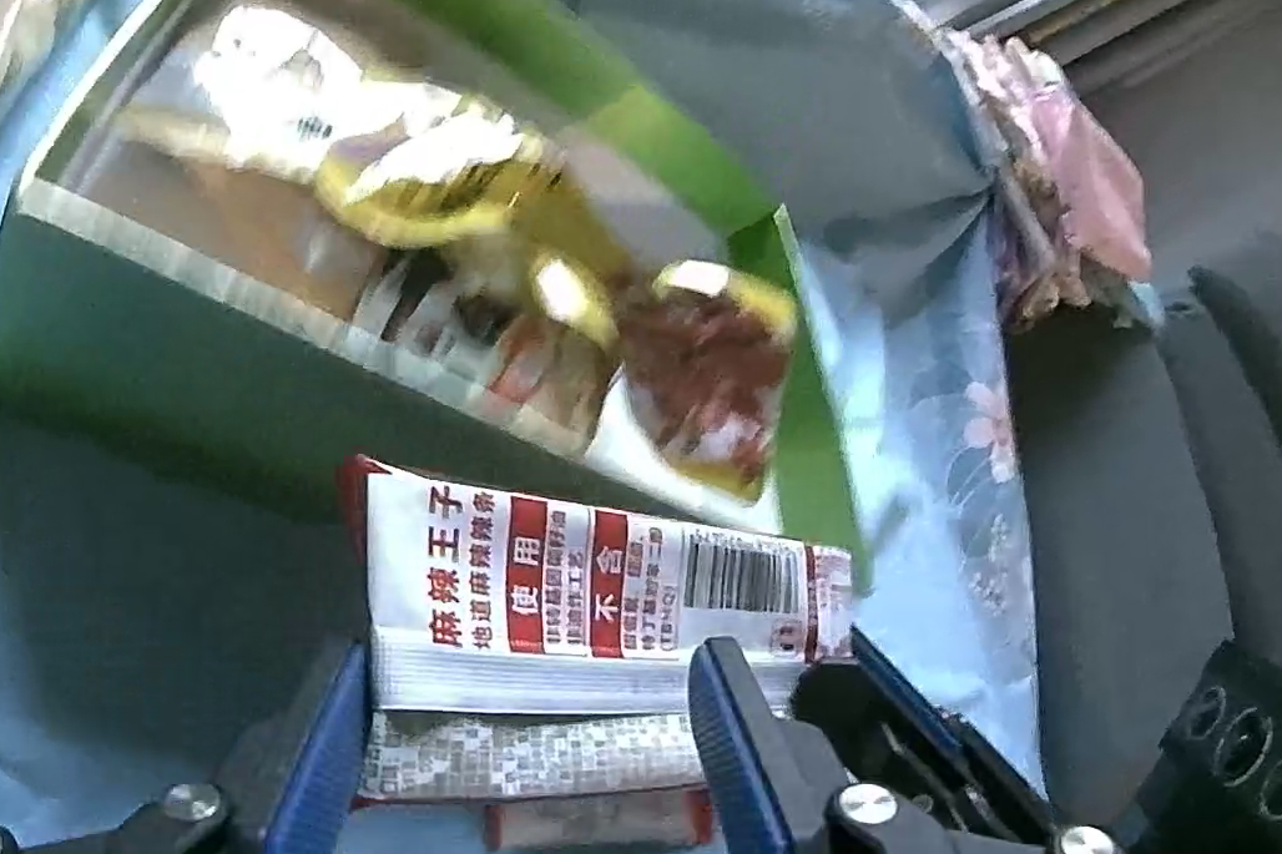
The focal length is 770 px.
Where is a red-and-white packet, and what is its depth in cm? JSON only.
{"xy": [504, 601], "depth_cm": 12.6}
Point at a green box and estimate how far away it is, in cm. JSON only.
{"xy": [116, 331], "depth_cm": 12.2}
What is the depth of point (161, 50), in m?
0.173
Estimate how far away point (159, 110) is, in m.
0.169
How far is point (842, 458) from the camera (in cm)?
27.5
